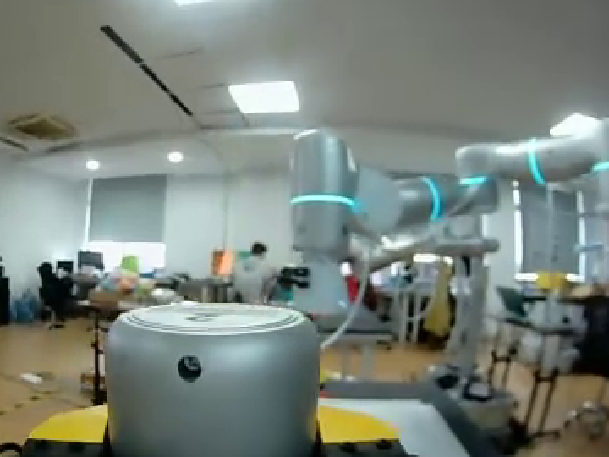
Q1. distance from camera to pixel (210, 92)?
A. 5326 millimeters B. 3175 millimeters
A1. B

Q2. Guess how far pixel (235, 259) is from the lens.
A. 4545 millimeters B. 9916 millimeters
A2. A

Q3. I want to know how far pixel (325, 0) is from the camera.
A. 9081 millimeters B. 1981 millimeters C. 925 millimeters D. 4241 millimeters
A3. B

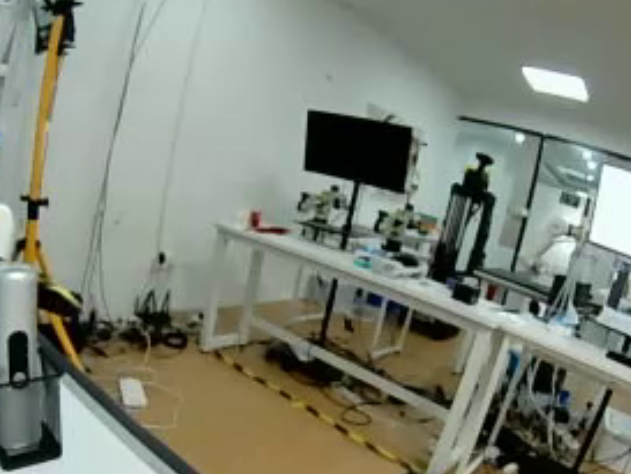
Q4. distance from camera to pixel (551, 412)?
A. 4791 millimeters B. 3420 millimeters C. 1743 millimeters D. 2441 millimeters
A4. D

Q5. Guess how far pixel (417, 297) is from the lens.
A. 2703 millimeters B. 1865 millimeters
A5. B

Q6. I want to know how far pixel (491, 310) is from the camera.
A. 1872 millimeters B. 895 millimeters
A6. A

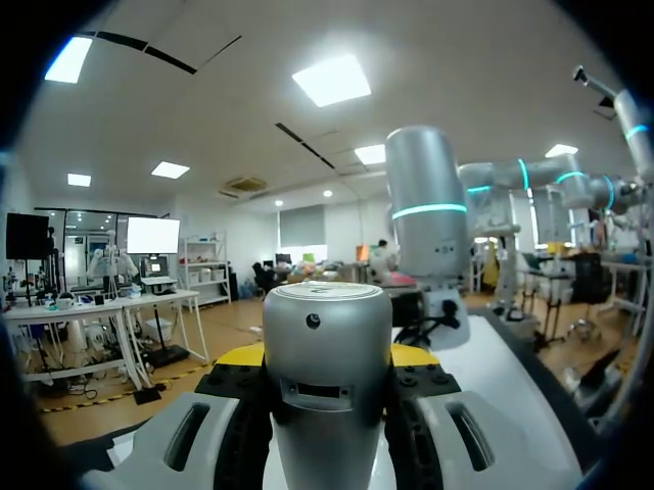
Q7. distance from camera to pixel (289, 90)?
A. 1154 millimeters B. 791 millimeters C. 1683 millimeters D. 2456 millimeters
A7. C

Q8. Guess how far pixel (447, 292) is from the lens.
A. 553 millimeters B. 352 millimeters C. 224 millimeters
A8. C

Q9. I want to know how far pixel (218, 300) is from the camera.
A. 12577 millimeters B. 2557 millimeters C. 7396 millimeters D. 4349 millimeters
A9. D

